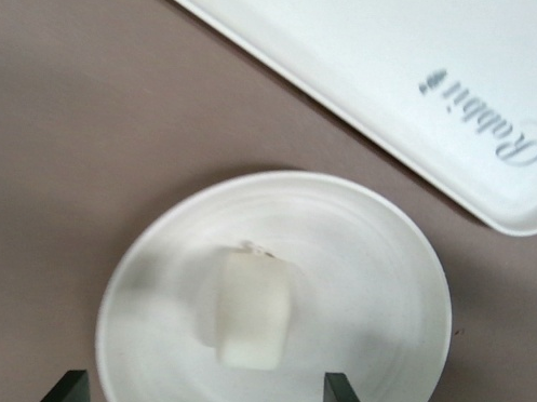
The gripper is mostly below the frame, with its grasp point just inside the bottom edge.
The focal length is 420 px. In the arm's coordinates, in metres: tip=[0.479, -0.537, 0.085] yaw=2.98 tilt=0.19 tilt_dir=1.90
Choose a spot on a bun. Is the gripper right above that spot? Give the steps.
Bun: at (253, 320)
Spot straight below the gripper: (201, 307)
Gap right in the image ≈ 0.027 m
Gap up in the image ≈ 0.000 m
Image right, in the arm's axes = (cos(yaw), sin(yaw)) = (cos(2.98), sin(2.98)) = (-0.987, 0.161)
Image up, in the arm's axes = (-sin(yaw), cos(yaw)) = (-0.161, -0.987)
Move = gap right × image right + gap up × image up = 0.027 × (-0.987, 0.161) + 0.000 × (-0.161, -0.987) = (-0.027, 0.004) m
Goal = tip + move = (0.479, -0.537) + (-0.027, 0.004) = (0.452, -0.533) m
Distance to move = √((-0.027)² + 0.004²) = 0.027 m
Lined up (within 0.02 m)? 0.027 ≥ 0.02, so no
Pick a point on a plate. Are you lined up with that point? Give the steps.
Plate: at (370, 302)
Spot straight below the gripper: (201, 307)
Gap right in the image ≈ 0.103 m
Gap up in the image ≈ -0.002 m
Image right, in the arm's axes = (cos(yaw), sin(yaw)) = (cos(2.98), sin(2.98)) = (-0.987, 0.161)
Image up, in the arm's axes = (-sin(yaw), cos(yaw)) = (-0.161, -0.987)
Move = gap right × image right + gap up × image up = 0.103 × (-0.987, 0.161) + (-0.002) × (-0.161, -0.987) = (-0.101, 0.019) m
Goal = tip + move = (0.479, -0.537) + (-0.101, 0.019) = (0.378, -0.518) m
Distance to move = √((-0.101)² + 0.019²) = 0.103 m
Lined up (within 0.02 m)? 0.103 ≥ 0.02, so no
